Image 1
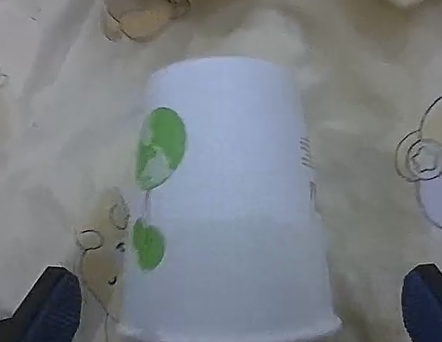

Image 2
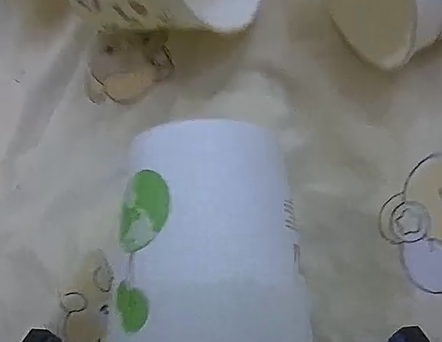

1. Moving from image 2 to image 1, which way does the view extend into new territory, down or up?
down
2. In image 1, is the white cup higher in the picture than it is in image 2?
yes
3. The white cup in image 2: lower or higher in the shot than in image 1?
lower
